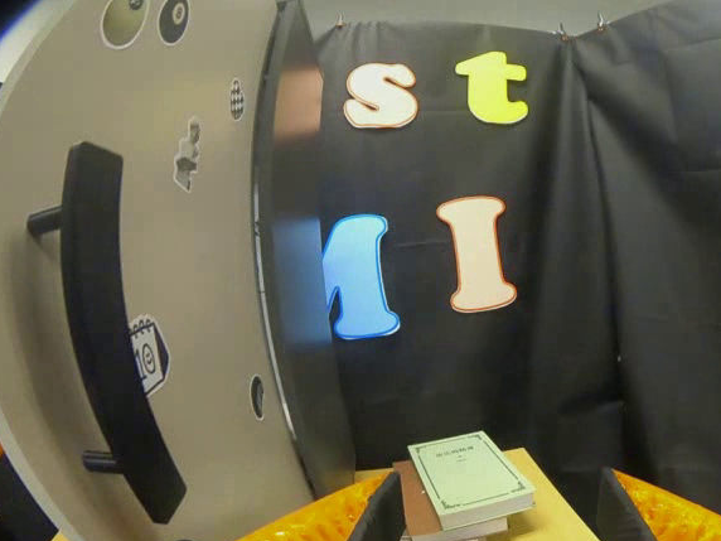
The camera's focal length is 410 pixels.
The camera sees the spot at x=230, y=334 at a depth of 307 millimeters.
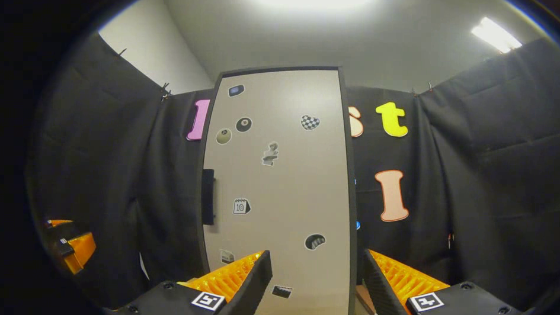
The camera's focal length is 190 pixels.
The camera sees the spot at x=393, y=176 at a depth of 861 millimeters.
